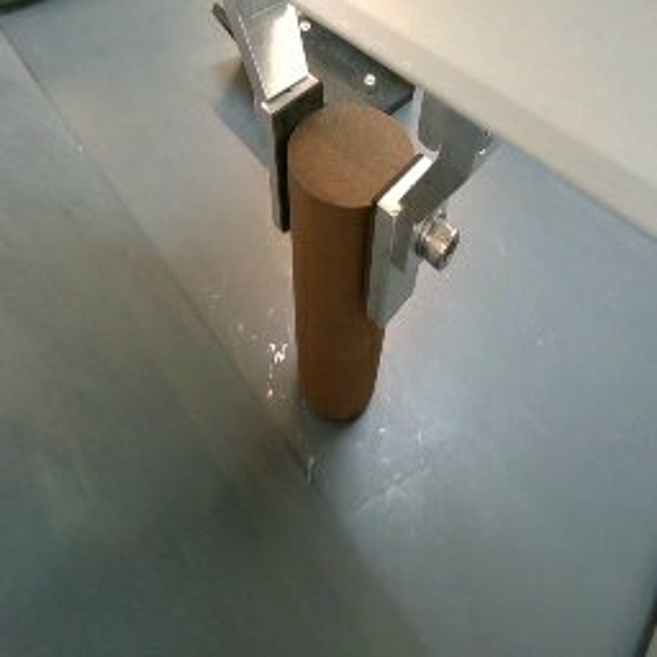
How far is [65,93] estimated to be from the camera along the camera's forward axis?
11.78 inches

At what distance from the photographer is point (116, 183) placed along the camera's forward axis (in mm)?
263

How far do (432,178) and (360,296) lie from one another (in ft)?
0.121

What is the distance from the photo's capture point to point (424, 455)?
198 millimetres

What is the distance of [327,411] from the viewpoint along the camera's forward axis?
7.56 inches

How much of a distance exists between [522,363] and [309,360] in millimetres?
129

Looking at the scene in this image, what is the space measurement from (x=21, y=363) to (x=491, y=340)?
248mm

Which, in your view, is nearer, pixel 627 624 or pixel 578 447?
pixel 627 624

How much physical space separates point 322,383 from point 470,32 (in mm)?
124

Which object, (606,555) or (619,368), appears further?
(619,368)

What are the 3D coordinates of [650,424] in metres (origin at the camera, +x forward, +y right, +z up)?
(0.213, 0.177, -0.039)

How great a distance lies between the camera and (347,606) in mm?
168

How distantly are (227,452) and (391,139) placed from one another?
13.0cm

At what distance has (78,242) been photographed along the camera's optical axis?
0.703 ft

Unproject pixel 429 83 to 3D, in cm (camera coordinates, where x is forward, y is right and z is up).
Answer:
(7.7, 2.1, 3.6)

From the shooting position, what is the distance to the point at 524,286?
0.815 feet

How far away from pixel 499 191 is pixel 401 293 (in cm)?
19.7

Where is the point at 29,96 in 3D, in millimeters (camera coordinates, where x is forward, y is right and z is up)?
(263, -193, 116)

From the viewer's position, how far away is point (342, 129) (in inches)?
5.13

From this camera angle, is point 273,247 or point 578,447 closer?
point 578,447

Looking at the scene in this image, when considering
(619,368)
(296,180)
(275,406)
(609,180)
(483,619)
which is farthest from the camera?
(619,368)

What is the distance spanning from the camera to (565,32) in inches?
2.40

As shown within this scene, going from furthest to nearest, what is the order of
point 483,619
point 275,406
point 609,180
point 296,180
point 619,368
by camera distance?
point 619,368 → point 275,406 → point 483,619 → point 296,180 → point 609,180
